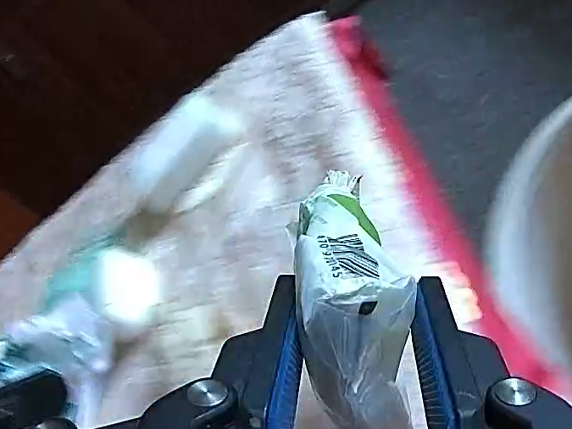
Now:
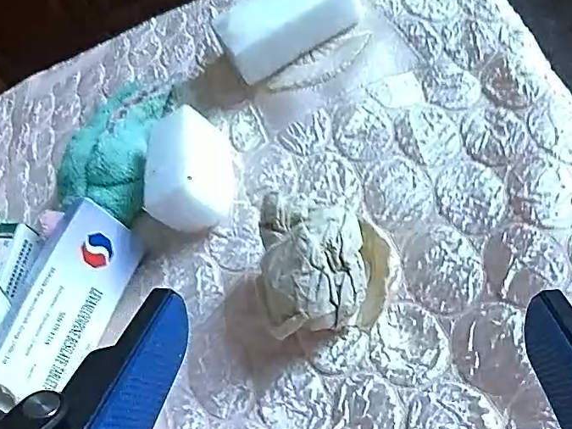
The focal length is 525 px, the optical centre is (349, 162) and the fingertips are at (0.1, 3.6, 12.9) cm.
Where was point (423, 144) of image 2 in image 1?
[276, 237]
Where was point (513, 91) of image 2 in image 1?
[338, 172]
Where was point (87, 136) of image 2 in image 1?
[56, 281]
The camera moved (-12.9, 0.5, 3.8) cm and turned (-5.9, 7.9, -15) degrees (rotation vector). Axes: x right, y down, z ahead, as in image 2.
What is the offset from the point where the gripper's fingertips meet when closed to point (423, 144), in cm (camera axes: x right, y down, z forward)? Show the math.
Match in image 1: (276, 237)
Lens distortion: small
Without the rotation = (276, 237) rotated by (5.9, -7.9, 15) degrees = (191, 153)
Disparity in x = 191 - 423 = -232 px
Pixels from centre = 191 - 349 = -158 px
Depth = (focal length × move right - pixels from centre × move ahead) / disparity = (525 × (-12.9) - (-158) × 3.8) / (-232) = (-6772.5 - (-600.4)) / (-232) = -6172.1 / (-232) = 26.6 cm
Right of the camera = (x - centre x) × depth / focal length = (423 - 349) × 26.6 / 525 = 3.7 cm
Down from the camera = (y - centre y) × depth / focal length = (144 - 162) × 26.6 / 525 = -0.9 cm
From the fingertips = (right, down, depth) - fingertips = (3.7, -0.9, 26.6) - (0.1, 3.6, 12.9) = (3.6, -4.5, 13.7) cm
Would the fingertips close on that exact spot? no
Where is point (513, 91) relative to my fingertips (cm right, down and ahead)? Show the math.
Match in image 1: (338, 172)
Lens distortion: small
Without the rotation = (338, 172) rotated by (5.9, -7.9, 15) degrees = (270, 105)
Disparity in x = 270 - 513 = -243 px
Pixels from centre = 270 - 349 = -79 px
Depth = (focal length × move right - pixels from centre × move ahead) / disparity = (525 × (-12.9) - (-79) × 3.8) / (-243) = (-6772.5 - (-300.2)) / (-243) = -6472.3 / (-243) = 26.6 cm
Right of the camera ≈ 8.6 cm
Down from the camera ≈ -3.7 cm
From the fingertips = (right, down, depth) - fingertips = (8.6, -3.7, 26.6) - (0.1, 3.6, 12.9) = (8.5, -7.3, 13.7) cm
Would the fingertips close on that exact spot? no
